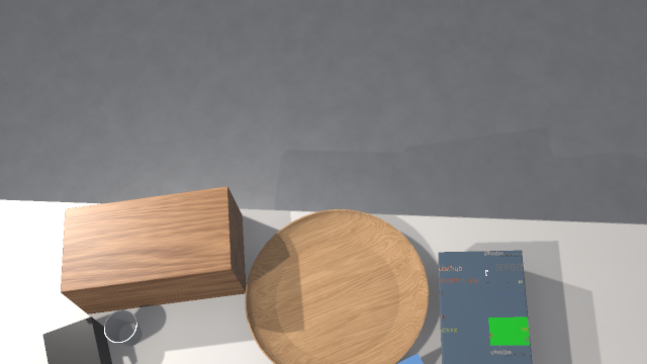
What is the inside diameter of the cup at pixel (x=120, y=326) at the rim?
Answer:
1.7 inches
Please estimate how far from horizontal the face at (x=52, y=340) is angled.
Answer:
0°
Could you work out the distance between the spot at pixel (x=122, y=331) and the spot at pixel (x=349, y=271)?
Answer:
12.8 inches
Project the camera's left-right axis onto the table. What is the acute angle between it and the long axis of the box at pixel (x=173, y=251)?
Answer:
5°
